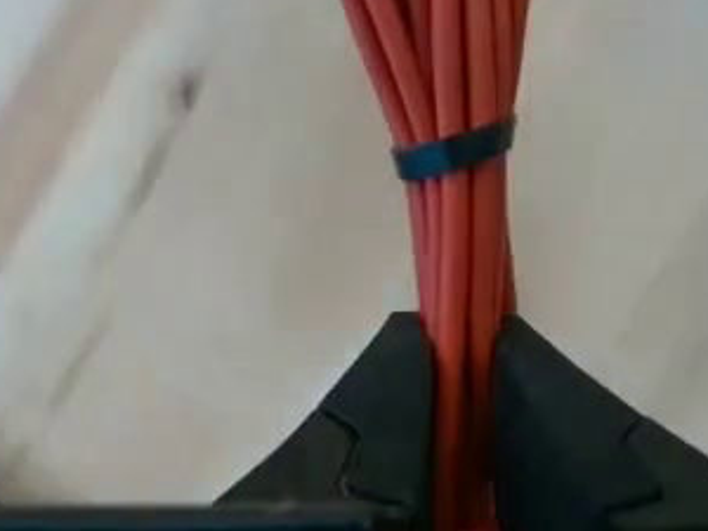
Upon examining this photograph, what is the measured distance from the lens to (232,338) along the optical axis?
0.651 feet

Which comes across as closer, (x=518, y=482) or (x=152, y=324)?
(x=518, y=482)

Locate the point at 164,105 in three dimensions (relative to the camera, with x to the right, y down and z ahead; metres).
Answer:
(-0.048, -0.041, 0.196)

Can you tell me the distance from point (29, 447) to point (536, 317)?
13.8 cm

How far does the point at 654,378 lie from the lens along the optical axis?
0.183 metres

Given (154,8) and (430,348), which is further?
(154,8)

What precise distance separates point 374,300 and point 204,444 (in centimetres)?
5.9

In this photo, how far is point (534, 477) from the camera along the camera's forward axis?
3.08 inches

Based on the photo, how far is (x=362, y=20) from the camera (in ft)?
0.306

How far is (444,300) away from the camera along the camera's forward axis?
9.5cm

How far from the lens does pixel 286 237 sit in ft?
0.636

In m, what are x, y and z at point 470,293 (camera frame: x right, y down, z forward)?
(0.015, 0.003, 0.096)

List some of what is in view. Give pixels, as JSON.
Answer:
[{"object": "bundled red cable", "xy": [449, 86]}]

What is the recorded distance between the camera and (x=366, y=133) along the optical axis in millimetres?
189

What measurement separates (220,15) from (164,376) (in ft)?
0.307

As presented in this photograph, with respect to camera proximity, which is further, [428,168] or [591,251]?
[591,251]

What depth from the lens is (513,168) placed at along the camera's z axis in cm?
18.4

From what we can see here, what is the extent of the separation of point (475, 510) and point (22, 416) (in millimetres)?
153
